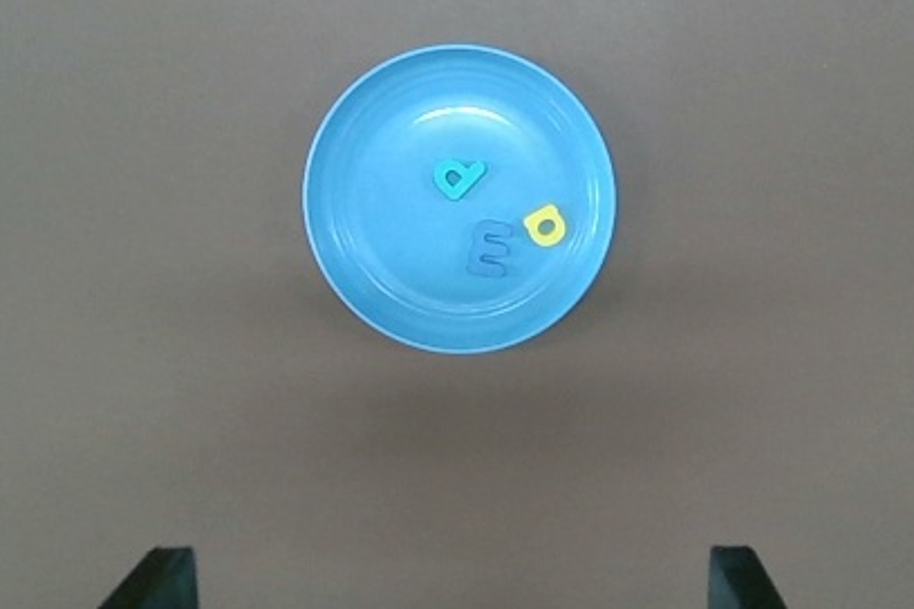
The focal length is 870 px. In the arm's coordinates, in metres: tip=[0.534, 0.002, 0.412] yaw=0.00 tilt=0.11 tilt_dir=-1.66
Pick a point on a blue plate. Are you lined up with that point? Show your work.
Blue plate: at (455, 171)
Going straight down, the gripper lands at: (501, 209)
Gap right in the picture ≈ -0.029 m
Gap up in the picture ≈ 0.026 m
Picture right, in the arm's axes = (cos(yaw), sin(yaw)) = (cos(0.00), sin(0.00)) = (1.000, 0.000)
Picture up, in the arm's axes = (-sin(yaw), cos(yaw)) = (0.000, 1.000)
Move = gap right × picture right + gap up × picture up = -0.029 × (1.000, 0.000) + 0.026 × (0.000, 1.000) = (-0.029, 0.026) m
Goal = tip + move = (0.534, 0.002) + (-0.029, 0.026) = (0.505, 0.028) m
Distance to move = √((-0.029)² + 0.026²) = 0.039 m
Lined up (within 0.02 m)? 0.039 ≥ 0.02, so no
